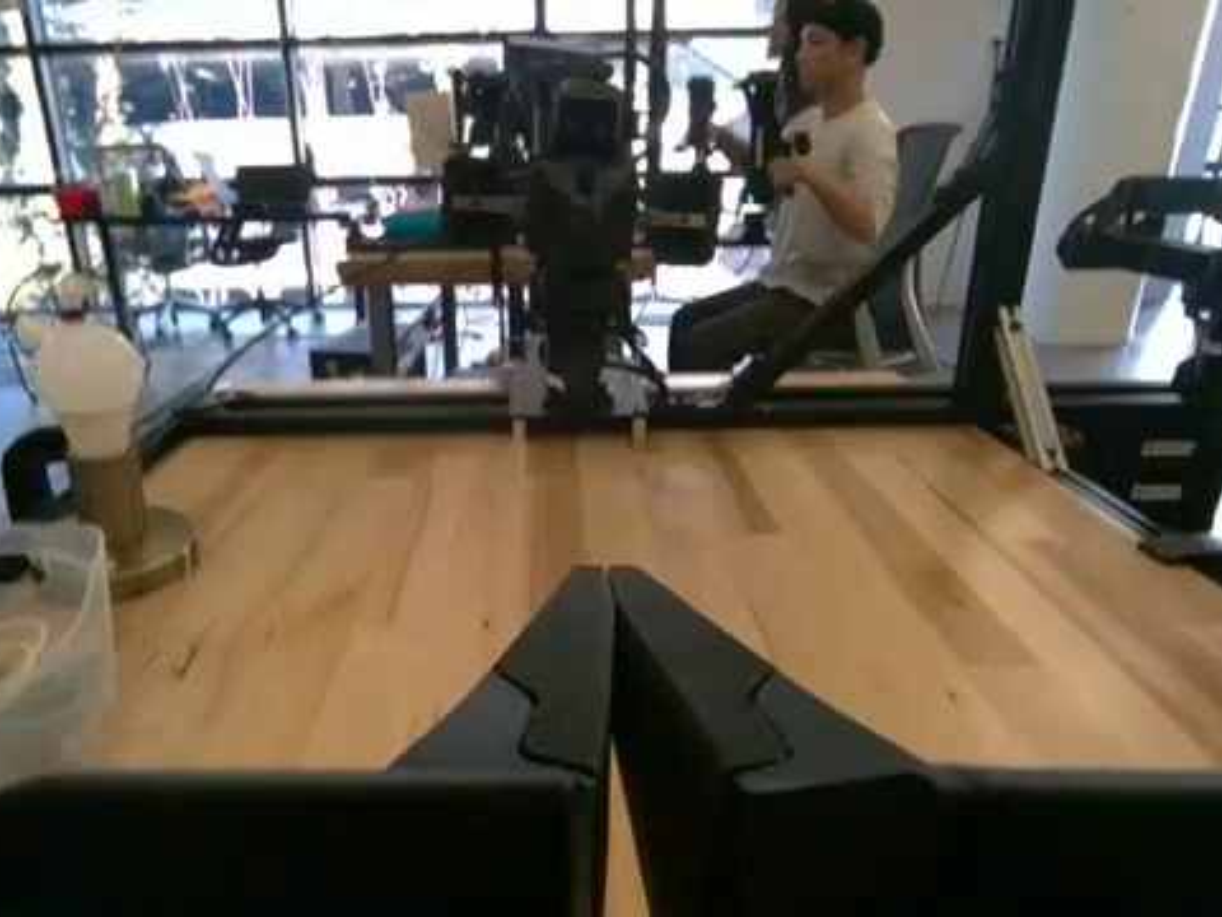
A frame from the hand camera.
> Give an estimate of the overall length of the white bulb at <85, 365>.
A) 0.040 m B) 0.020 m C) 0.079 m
C
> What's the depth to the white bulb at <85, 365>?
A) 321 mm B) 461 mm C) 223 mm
B
